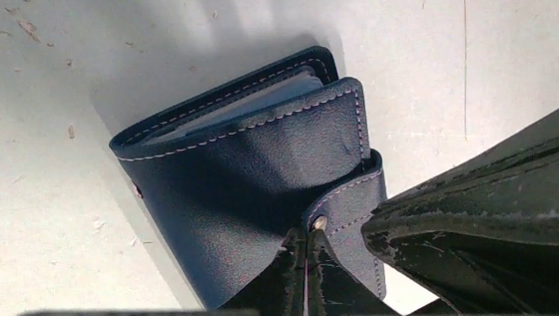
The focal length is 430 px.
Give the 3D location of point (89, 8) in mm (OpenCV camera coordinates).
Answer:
(-50, -39, 119)

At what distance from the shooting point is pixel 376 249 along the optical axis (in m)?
0.12

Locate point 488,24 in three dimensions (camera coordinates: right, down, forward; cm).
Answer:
(7.8, -5.0, 15.6)

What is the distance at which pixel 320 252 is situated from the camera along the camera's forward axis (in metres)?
0.12

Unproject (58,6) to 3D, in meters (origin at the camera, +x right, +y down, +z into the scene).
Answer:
(-0.056, -0.039, 0.117)

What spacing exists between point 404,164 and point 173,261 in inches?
3.90

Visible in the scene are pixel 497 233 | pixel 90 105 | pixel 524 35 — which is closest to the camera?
pixel 497 233

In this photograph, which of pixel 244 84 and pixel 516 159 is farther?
pixel 244 84

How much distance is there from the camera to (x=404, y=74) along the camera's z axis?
0.15m

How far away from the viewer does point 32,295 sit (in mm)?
151

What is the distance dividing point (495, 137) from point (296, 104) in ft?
0.34

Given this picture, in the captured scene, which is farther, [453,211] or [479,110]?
[479,110]

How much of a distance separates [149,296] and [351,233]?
3.21 inches

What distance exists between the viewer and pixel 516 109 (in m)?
0.18

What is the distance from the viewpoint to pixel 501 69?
0.548ft

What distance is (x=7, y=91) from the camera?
12.2 centimetres

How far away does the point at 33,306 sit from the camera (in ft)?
0.50

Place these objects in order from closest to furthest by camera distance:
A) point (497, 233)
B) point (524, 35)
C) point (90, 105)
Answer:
1. point (497, 233)
2. point (90, 105)
3. point (524, 35)

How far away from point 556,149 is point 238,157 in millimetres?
89

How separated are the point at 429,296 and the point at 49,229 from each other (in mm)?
181

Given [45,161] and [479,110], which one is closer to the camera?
[45,161]

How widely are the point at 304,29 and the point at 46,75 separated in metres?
0.07

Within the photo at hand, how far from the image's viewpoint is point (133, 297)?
164 millimetres
